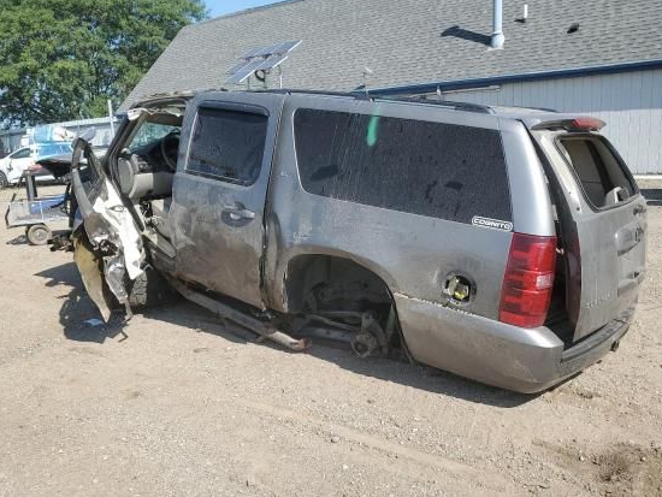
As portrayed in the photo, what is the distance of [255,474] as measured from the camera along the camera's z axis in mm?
3387

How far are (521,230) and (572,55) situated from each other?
50.4ft

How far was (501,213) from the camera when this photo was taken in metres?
3.64

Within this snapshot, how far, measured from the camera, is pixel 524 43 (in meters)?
18.3

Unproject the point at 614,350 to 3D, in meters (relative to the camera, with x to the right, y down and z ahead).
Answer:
(2.11, 0.76, 4.75)

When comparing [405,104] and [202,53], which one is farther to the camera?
[202,53]

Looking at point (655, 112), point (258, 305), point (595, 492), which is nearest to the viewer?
point (595, 492)

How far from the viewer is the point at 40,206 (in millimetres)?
10347

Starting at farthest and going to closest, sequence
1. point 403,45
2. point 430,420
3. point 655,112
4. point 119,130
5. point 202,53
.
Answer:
point 202,53 → point 403,45 → point 655,112 → point 119,130 → point 430,420

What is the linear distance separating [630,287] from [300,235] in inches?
88.7

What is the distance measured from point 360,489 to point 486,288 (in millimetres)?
1328

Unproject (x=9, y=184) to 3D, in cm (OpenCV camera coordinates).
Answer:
(-1297, -257, 2572)

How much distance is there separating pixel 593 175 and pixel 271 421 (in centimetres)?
279

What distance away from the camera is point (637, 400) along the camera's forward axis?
4081 millimetres

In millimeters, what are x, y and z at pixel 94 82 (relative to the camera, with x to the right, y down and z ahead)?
(-13757, -9663, 37172)

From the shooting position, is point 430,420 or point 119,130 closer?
point 430,420

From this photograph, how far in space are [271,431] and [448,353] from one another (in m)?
1.19

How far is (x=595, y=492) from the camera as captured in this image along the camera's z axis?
10.4 ft

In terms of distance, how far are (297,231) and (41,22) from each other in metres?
34.7

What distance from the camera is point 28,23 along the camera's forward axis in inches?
1308

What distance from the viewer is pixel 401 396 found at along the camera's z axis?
4.22 meters

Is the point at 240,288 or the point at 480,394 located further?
the point at 240,288

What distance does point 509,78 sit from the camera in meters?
17.8
